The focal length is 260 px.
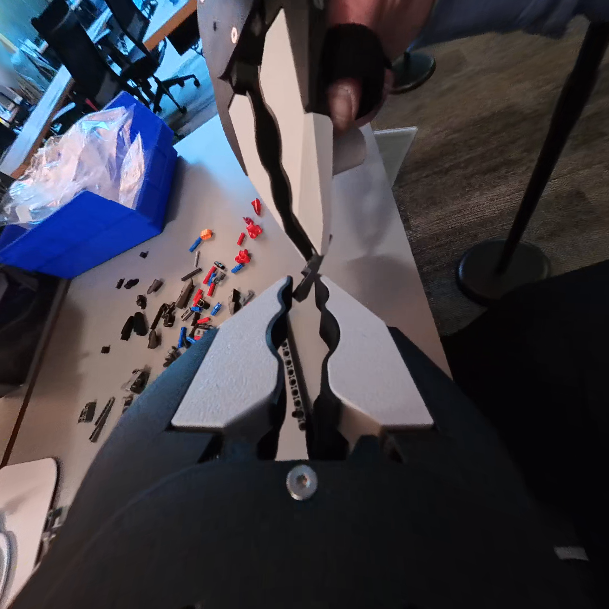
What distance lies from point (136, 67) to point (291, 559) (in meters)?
3.42

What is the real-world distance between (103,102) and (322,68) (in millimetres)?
2472

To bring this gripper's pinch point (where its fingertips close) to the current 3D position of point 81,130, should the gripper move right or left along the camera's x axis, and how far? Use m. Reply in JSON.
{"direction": "left", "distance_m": 0.329}

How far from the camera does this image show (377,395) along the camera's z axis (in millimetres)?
70

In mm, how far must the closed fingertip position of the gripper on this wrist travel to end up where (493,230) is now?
1028

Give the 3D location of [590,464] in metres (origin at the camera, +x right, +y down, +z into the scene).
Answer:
(0.227, 0.127, 0.203)

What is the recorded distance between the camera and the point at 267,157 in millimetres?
145

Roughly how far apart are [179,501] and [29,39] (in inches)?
277.45

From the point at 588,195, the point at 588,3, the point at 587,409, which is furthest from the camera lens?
the point at 588,195

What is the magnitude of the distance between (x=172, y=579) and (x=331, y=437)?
0.15 meters

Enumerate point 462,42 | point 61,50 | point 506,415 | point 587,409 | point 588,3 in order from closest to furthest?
point 588,3 < point 587,409 < point 506,415 < point 462,42 < point 61,50

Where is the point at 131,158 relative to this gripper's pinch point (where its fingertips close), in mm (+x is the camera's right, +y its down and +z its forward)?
(-245, -191, 210)

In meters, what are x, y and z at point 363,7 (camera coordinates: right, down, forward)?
(0.028, -0.139, 0.120)

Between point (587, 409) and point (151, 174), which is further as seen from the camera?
point (151, 174)

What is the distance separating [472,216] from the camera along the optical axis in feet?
3.11

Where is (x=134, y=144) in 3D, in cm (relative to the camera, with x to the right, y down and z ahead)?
(-24.2, -22.7, 36.3)

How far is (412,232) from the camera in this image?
103.8 cm

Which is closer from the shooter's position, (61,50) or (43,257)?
(43,257)

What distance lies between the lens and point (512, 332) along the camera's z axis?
274mm

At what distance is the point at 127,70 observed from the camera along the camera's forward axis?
226.5 cm

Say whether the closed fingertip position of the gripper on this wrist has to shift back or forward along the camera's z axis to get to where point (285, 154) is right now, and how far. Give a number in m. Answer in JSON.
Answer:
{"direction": "back", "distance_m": 0.026}

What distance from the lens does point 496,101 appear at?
1.06m

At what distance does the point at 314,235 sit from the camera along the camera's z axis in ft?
0.45

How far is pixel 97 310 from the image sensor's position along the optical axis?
40.0 cm

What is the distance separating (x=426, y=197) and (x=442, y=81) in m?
0.68

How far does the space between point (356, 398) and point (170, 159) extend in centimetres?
51.7

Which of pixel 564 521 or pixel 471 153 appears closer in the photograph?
pixel 564 521
